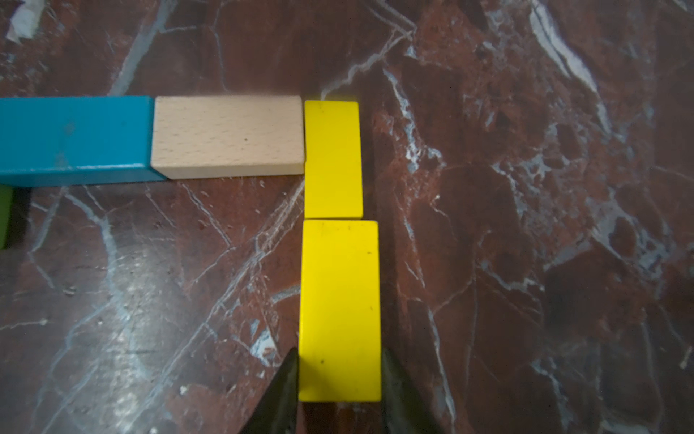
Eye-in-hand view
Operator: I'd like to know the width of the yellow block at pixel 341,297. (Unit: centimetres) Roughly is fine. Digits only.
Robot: 3
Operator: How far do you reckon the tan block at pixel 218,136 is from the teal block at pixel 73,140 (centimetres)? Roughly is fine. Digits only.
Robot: 5
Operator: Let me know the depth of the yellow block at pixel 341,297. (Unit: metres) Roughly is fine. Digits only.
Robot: 0.09
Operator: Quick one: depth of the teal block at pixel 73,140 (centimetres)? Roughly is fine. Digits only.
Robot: 9
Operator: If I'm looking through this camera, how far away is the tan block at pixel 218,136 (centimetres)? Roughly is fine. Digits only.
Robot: 10
